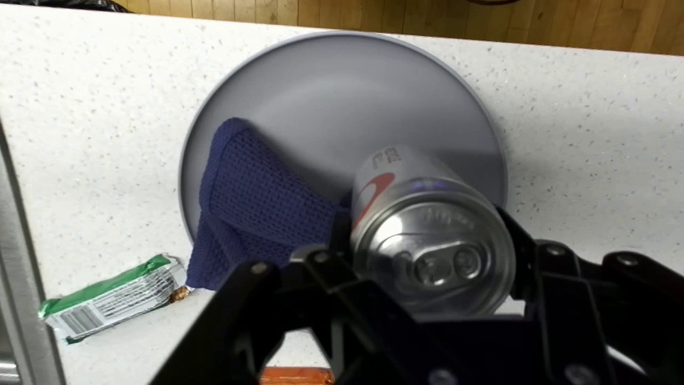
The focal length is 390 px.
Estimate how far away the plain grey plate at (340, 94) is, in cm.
30.1
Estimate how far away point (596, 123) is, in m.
0.310
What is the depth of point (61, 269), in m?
0.361
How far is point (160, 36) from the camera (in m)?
0.288
